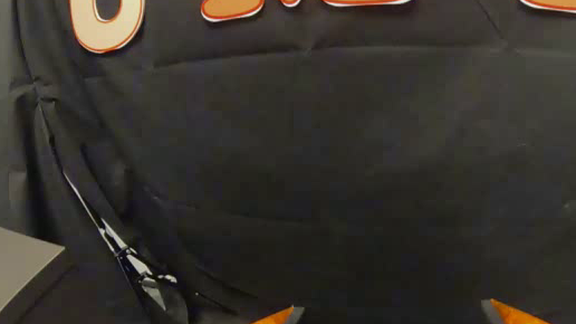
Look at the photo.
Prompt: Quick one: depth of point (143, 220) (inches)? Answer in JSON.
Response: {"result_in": 40.4}

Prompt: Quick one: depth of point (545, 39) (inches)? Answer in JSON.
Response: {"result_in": 16.3}

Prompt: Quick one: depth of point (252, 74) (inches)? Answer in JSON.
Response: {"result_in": 24.0}

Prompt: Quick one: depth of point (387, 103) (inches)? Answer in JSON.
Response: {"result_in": 21.7}

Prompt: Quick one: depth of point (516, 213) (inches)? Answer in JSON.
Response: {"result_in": 22.0}

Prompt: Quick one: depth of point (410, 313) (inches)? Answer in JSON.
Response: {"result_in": 30.4}

